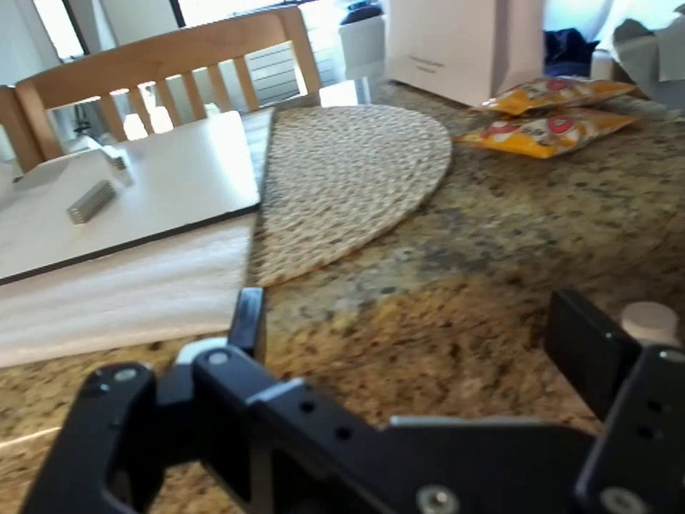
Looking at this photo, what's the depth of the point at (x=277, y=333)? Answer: 0.266 m.
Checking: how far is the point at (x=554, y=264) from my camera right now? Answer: 0.283 m.
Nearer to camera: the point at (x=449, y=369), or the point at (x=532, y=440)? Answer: The point at (x=532, y=440).
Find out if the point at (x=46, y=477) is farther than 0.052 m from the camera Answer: Yes.
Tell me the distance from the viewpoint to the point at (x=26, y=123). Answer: 0.775 m.
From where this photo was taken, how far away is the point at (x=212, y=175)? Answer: 0.436 m.
